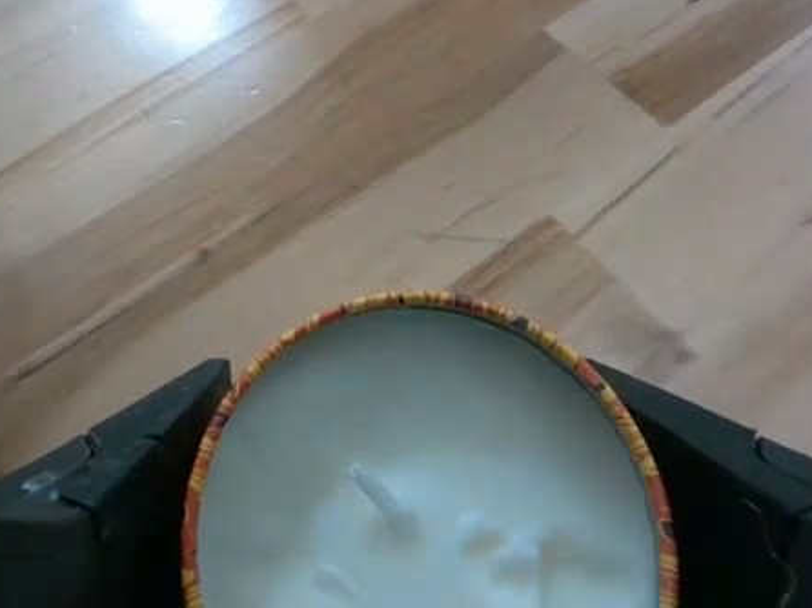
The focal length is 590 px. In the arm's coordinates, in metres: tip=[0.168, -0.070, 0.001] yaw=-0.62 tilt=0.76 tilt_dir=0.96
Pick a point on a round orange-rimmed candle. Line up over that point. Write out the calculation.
Round orange-rimmed candle: pixel (416, 454)
Spot straight below the gripper: (396, 388)
Offset right in the picture ≈ 0.000 m
Offset up in the picture ≈ -0.016 m
Picture right, in the arm's axes = (cos(yaw), sin(yaw)) = (cos(-0.62), sin(-0.62)) = (0.814, -0.581)
Picture up, in the arm's axes = (-sin(yaw), cos(yaw)) = (0.581, 0.814)
Move = offset right × picture right + offset up × picture up = 0.000 × (0.814, -0.581) + (-0.016) × (0.581, 0.814) = (-0.009, -0.013) m
Target = tip + move = (0.168, -0.070) + (-0.009, -0.013) = (0.159, -0.083) m
Length of the move = √((-0.009)² + (-0.013)²) = 0.016 m
Lined up already (within 0.02 m)? 0.016 < 0.02, so yes
